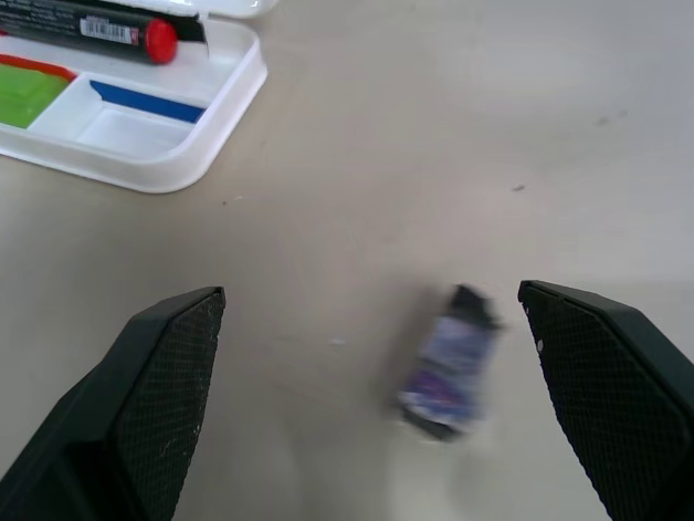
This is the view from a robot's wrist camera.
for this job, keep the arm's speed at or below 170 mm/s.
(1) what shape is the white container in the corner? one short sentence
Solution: it's a shallow rectangle with rounded corners.
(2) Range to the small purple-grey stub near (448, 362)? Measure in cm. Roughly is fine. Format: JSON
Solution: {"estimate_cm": 13}
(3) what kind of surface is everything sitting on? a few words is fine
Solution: a plain beige-grey surface
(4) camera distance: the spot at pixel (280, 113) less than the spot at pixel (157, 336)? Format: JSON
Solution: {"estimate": false}
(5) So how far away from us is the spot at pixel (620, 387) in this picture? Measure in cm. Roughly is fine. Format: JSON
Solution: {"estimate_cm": 7}
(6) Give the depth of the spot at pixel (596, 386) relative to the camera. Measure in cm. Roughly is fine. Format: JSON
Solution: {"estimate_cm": 7}
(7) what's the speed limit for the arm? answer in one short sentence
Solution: the arm's speed limit is 170 mm/s.
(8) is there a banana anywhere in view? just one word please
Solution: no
